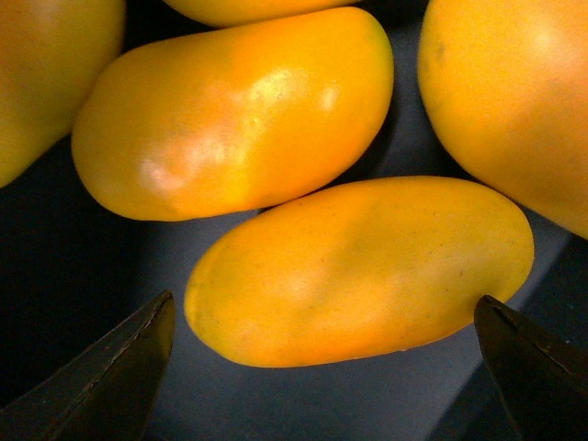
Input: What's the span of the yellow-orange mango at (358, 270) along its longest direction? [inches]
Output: 4.2 inches
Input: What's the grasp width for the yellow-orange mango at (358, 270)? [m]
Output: 0.052 metres
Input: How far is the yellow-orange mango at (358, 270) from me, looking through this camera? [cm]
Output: 9.9 centimetres
